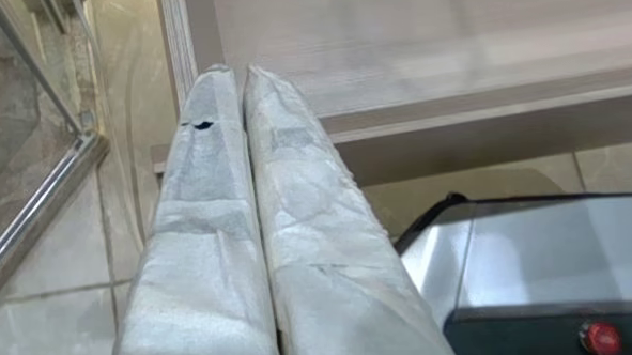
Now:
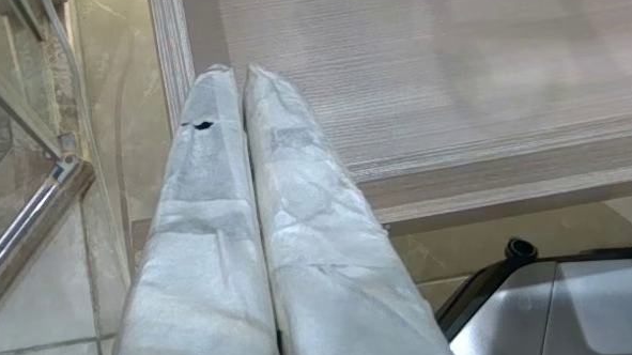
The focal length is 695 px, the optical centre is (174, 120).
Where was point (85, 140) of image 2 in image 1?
[101, 117]
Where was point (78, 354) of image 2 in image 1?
[95, 297]
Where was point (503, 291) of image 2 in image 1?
[434, 226]
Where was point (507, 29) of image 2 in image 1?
[442, 22]
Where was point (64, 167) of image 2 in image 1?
[84, 139]
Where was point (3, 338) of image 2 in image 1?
[32, 284]
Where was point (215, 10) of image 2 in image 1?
[211, 6]
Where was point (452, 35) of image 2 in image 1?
[399, 27]
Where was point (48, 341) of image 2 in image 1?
[70, 286]
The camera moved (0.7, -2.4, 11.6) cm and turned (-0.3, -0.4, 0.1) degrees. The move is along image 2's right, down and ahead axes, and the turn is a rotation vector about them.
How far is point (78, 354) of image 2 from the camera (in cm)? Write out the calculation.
Same point in image 1: (95, 297)
Lens distortion: small
Corrected for the turn = (95, 297) rotated by (0.3, 0.4, -0.1) degrees = (100, 293)
Parallax in y = 293 - 354 = -61 px
Pixels from centre = 293 - 120 = 173 px
Depth = (focal length × move down - pixels from centre × move ahead) / parallax = (695 × (-2.4) - 173 × 11.6) / (-61) = (-1668 - 2006.8) / (-61) = -3674.8 / (-61) = 60.2 cm
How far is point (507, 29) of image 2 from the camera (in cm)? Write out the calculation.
Same point in image 1: (442, 22)
Lens distortion: small
Corrected for the turn = (442, 22) rotated by (0.3, 0.4, -0.1) degrees = (448, 18)
Parallax in x = 448 - 507 = -59 px
Pixels from centre = 448 - 174 = 274 px
Depth = (focal length × move right - pixels from centre × move ahead) / parallax = (695 × 0.7 - 274 × 11.6) / (-59) = (486.5 - 3178.4) / (-59) = -2691.9 / (-59) = 45.6 cm
